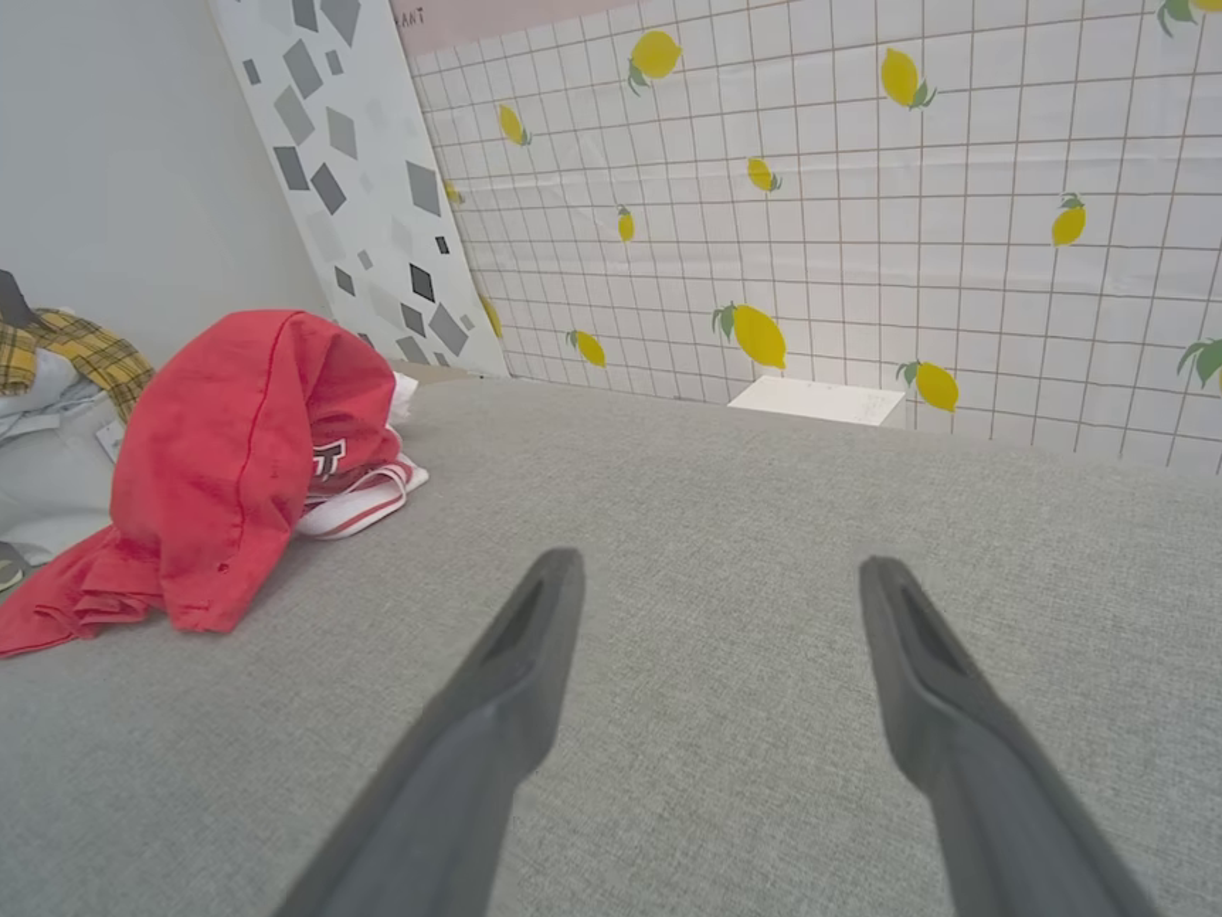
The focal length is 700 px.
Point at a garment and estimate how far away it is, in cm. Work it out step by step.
Pixel: (227, 455)
Edge pixels: (120, 452), (246, 613)
Apparent size = √((246 − 120)² + (613 − 452)²) = 204 px
Physical size ≈ 9.9 cm
Distance from the camera = focal length × physical size / apparent size = 700 × 9.9 / 204 = 34.0 cm
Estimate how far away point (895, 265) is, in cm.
83.3
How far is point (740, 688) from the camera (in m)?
0.24
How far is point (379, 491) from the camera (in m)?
0.39
